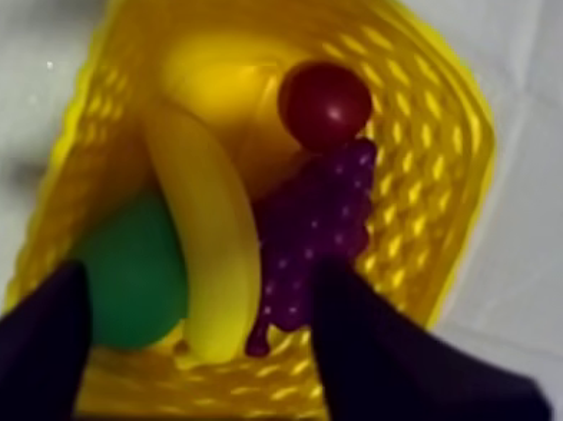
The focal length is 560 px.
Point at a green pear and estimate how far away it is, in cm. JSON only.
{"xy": [133, 271], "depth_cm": 24.7}
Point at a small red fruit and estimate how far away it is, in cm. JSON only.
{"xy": [327, 105], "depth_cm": 27.5}
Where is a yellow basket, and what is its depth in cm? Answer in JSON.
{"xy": [441, 98], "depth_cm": 24.4}
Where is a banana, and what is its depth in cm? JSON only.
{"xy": [207, 205], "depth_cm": 25.6}
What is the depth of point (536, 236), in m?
0.347
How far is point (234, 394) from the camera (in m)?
0.266
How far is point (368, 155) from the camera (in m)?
0.269
